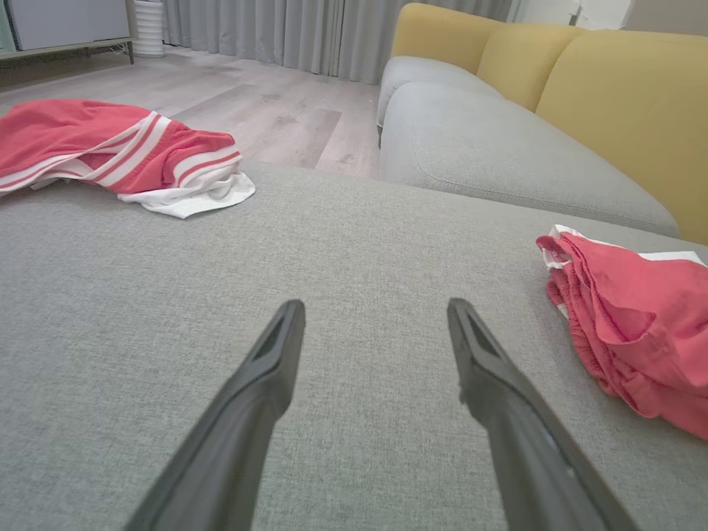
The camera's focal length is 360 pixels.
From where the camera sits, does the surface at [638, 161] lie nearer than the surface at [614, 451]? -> nope
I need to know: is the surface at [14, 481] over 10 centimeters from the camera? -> yep
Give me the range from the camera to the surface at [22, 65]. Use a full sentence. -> The surface at [22, 65] lies at roughly 210.0 centimeters from the camera.
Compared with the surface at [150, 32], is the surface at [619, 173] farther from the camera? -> nope
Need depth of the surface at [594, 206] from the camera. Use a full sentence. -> The camera's distance to the surface at [594, 206] comes out to 62.3 centimeters.
